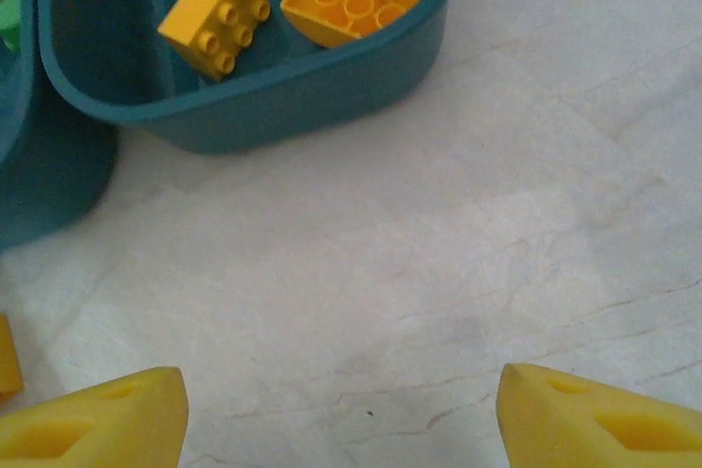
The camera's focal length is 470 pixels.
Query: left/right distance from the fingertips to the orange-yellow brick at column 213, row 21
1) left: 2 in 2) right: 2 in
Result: 1
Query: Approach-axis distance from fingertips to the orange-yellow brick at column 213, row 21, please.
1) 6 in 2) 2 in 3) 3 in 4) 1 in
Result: 1
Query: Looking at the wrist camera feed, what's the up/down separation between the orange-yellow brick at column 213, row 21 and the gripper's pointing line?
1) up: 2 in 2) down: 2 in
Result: 1
